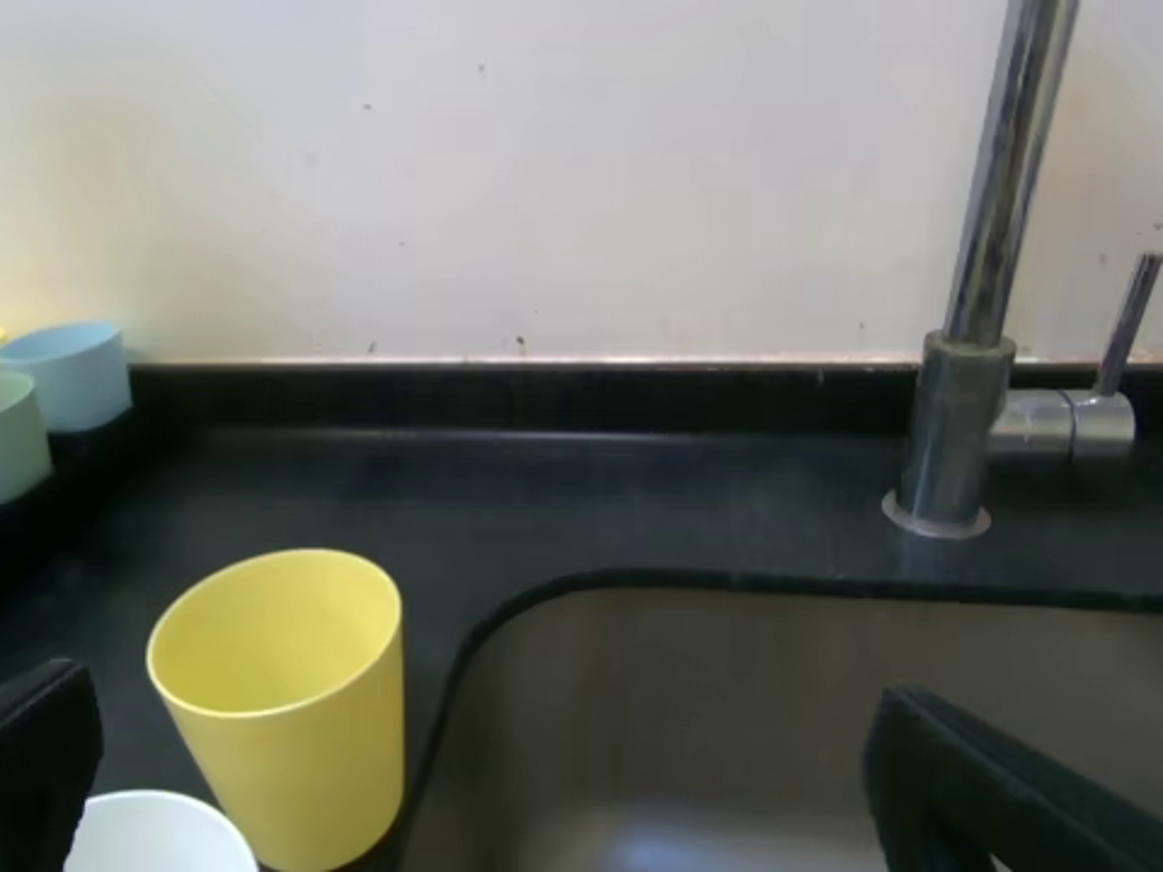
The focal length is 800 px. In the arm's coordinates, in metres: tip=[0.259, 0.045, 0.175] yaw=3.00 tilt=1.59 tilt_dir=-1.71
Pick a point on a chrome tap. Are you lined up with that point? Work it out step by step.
Chrome tap: pixel (997, 243)
Spot straight below the gripper: below the image
Offset right in the image ≈ 0.209 m
Offset up in the image ≈ 0.268 m
Image right, in the arm's axes = (cos(yaw), sin(yaw)) = (cos(3.00), sin(3.00)) = (-0.990, 0.141)
Image up, in the arm's axes = (-sin(yaw), cos(yaw)) = (-0.141, -0.990)
Move = offset right * image right + offset up * image up = 0.209 * (-0.990, 0.141) + 0.268 * (-0.141, -0.990) = (-0.245, -0.236) m
Goal = tip + move = (0.259, 0.045) + (-0.245, -0.236) = (0.014, -0.191) m
Length of the move = sqrt((-0.245)^2 + (-0.236)^2) = 0.340 m
Lined up (within 0.02 m)? 0.340 >= 0.02, so no
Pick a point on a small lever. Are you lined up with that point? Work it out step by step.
Small lever: pixel (1130, 318)
Spot straight below the gripper: below the image
Offset right in the image ≈ 0.265 m
Offset up in the image ≈ 0.255 m
Image right, in the arm's axes = (cos(yaw), sin(yaw)) = (cos(3.00), sin(3.00)) = (-0.990, 0.141)
Image up, in the arm's axes = (-sin(yaw), cos(yaw)) = (-0.141, -0.990)
Move = offset right * image right + offset up * image up = 0.265 * (-0.990, 0.141) + 0.255 * (-0.141, -0.990) = (-0.298, -0.215) m
Goal = tip + move = (0.259, 0.045) + (-0.298, -0.215) = (-0.039, -0.170) m
Length of the move = sqrt((-0.298)^2 + (-0.215)^2) = 0.367 m
Lined up (within 0.02 m)? 0.367 >= 0.02, so no
